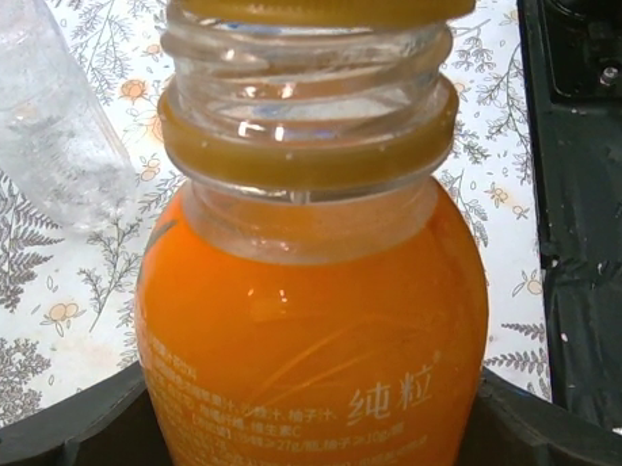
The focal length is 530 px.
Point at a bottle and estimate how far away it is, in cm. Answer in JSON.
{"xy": [312, 309], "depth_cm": 6.8}
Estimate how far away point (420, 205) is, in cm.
7.3
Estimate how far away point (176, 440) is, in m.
0.089
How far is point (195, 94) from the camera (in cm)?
6.1
